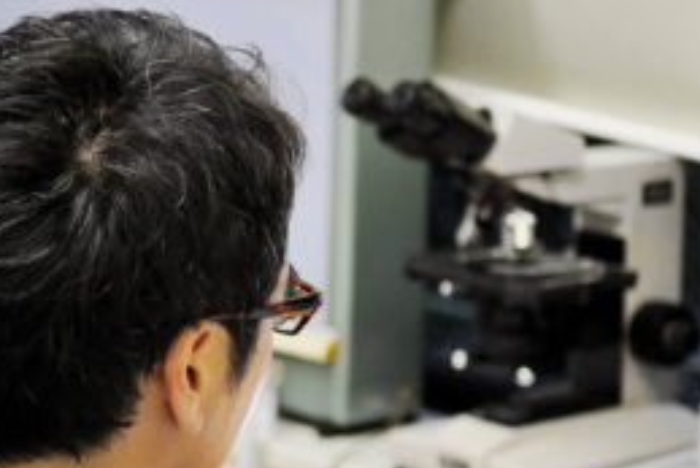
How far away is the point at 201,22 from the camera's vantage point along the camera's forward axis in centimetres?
248

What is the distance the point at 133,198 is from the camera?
1120 mm

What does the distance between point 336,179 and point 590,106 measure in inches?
12.7

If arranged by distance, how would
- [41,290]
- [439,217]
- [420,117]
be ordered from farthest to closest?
[439,217] > [420,117] > [41,290]

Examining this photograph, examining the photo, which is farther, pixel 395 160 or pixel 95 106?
pixel 395 160

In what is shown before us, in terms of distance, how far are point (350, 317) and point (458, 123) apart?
34 centimetres

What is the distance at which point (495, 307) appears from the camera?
2.16m

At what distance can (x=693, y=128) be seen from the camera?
2.35 metres

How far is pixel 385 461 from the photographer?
2.32m

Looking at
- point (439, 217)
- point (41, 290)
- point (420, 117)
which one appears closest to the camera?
point (41, 290)

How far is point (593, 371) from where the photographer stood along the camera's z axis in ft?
7.51

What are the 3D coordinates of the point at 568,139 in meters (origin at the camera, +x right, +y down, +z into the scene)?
(0.23, -0.10, 2.20)

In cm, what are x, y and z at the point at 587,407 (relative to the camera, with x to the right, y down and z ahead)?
(26, 19, 230)

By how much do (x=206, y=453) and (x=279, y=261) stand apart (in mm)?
125

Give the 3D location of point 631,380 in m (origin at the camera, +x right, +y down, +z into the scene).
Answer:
(0.31, 0.16, 2.31)

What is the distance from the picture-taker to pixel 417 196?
2.43 m

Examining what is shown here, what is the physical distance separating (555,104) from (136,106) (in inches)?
54.2

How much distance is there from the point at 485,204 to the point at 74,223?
1160mm

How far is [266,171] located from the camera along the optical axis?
119cm

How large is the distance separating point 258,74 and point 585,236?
3.54ft

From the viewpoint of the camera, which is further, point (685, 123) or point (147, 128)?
point (685, 123)

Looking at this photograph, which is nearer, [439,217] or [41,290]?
[41,290]

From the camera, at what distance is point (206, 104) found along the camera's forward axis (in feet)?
3.82
